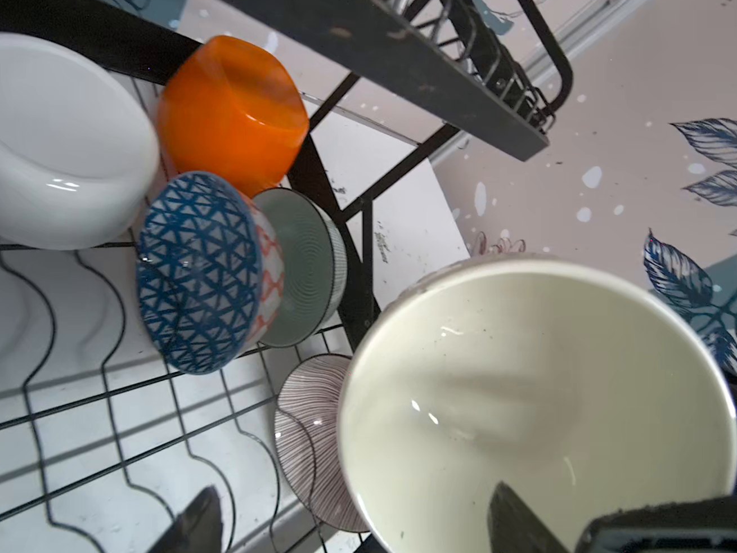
is the robot's hand on the left or right of the blue bowl near (196, 271) in this shot?
right
For the blue bowl near (196, 271) to reach the location of the striped bowl near (306, 423), what distances along the camera's left/right, up/down and forward/back are needed?
right by 81 mm, down by 112 mm, forward by 17 mm
